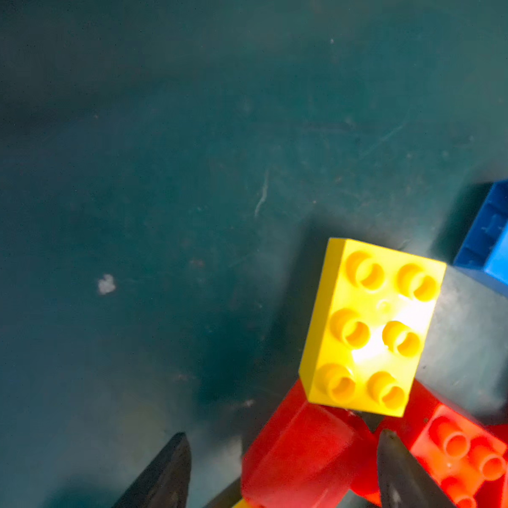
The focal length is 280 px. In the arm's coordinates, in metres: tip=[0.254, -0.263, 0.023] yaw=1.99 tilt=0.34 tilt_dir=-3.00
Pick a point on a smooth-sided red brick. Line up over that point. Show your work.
Smooth-sided red brick: at (298, 453)
Where the gripper would land: (284, 424)
Gap right in the image ~ 0.004 m
Gap up in the image ~ -0.005 m
Image right, in the arm's axes = (cos(yaw), sin(yaw)) = (cos(1.99), sin(1.99)) = (-0.407, 0.913)
Image up, in the arm's axes = (-sin(yaw), cos(yaw)) = (-0.913, -0.407)
Move = gap right * image right + gap up * image up = 0.004 * (-0.407, 0.913) + (-0.005) * (-0.913, -0.407) = (0.003, 0.006) m
Goal = tip + move = (0.254, -0.263) + (0.003, 0.006) = (0.257, -0.257) m
Distance to move = sqrt(0.003**2 + 0.006**2) = 0.007 m
Already lined up (within 0.02 m)? 0.007 < 0.02, so yes
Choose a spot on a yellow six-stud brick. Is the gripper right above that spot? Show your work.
Yellow six-stud brick: at (371, 327)
Where the gripper would land: (284, 424)
Gap right in the image ~ 0.026 m
Gap up in the image ~ 0.034 m
Image right, in the arm's axes = (cos(yaw), sin(yaw)) = (cos(1.99), sin(1.99)) = (-0.407, 0.913)
Image up, in the arm's axes = (-sin(yaw), cos(yaw)) = (-0.913, -0.407)
Move = gap right * image right + gap up * image up = 0.026 * (-0.407, 0.913) + 0.034 * (-0.913, -0.407) = (-0.042, 0.010) m
Goal = tip + move = (0.254, -0.263) + (-0.042, 0.010) = (0.212, -0.253) m
Distance to move = sqrt((-0.042)**2 + 0.010**2) = 0.043 m
Lined up (within 0.02 m)? 0.043 >= 0.02, so no
